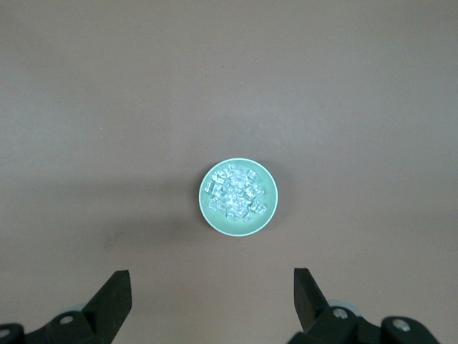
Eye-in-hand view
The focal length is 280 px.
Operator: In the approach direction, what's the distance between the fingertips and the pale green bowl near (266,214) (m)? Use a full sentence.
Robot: Looking down the gripper's axis, the fingertips are behind the pale green bowl by 0.321 metres.
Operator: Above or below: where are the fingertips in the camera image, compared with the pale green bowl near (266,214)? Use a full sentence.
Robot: The fingertips appear below the pale green bowl near (266,214) in the camera image.
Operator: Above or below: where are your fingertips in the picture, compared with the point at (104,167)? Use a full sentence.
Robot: The fingertips appear below the point at (104,167) in the picture.
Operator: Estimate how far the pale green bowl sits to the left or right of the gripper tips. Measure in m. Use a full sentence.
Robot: The off-center distance of the pale green bowl from the gripper centerline is 0.077 metres to the right.
